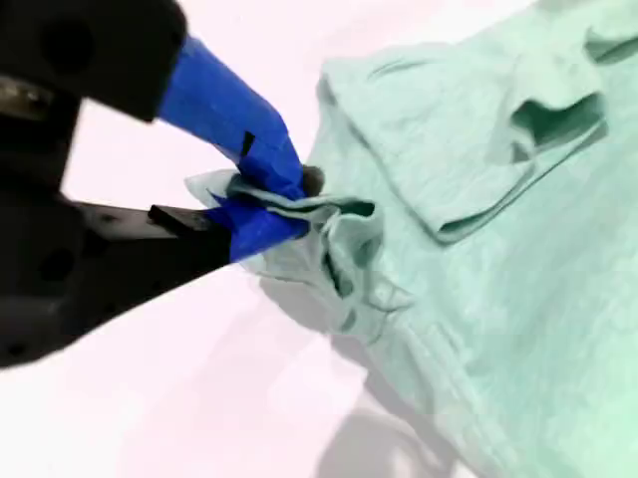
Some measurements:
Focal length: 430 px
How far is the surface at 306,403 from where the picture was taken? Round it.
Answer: Roughly 0.16 meters.
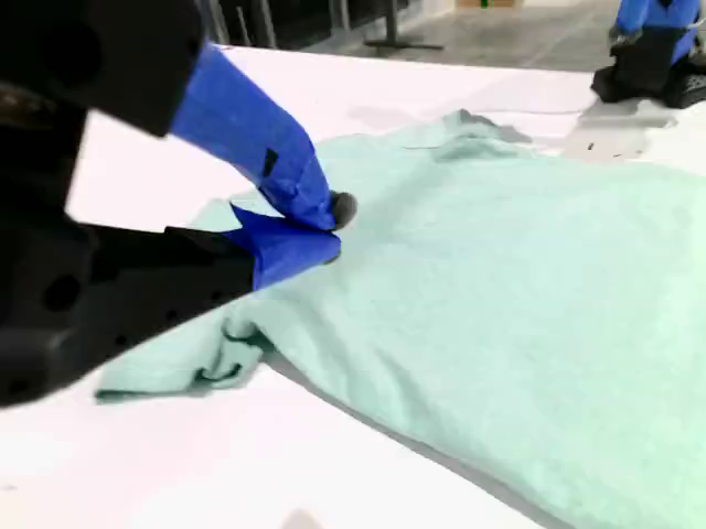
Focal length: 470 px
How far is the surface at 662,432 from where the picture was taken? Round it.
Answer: Roughly 0.15 meters.
